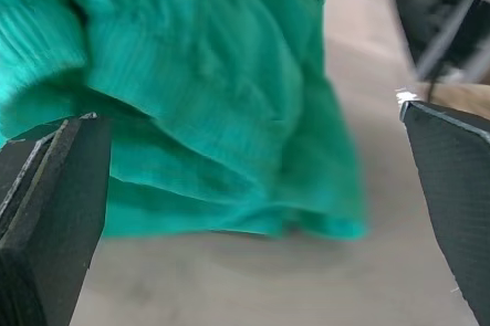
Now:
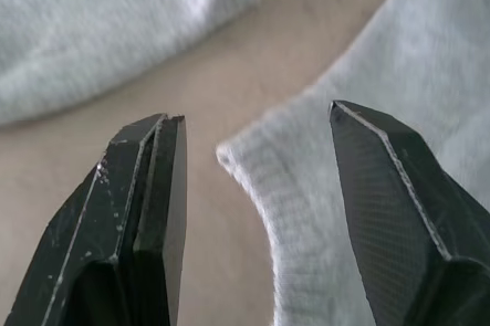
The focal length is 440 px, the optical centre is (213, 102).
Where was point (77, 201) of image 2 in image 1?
on the gripper
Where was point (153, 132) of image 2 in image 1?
on the gripper
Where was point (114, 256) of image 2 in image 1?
on the gripper
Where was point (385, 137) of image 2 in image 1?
on the gripper
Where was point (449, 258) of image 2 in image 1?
on the gripper
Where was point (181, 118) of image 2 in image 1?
on the gripper
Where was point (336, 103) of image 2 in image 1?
on the gripper
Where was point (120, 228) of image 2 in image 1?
on the gripper
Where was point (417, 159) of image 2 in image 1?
on the gripper
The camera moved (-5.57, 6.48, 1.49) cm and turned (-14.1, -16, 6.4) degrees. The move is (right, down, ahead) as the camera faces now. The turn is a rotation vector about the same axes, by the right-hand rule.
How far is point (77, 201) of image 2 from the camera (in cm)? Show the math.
In image 1: it moves with the camera, so can't triangulate
Depth ≈ 6.5 cm
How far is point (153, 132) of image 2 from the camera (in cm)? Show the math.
In image 1: it moves with the camera, so can't triangulate
Depth ≈ 7.9 cm
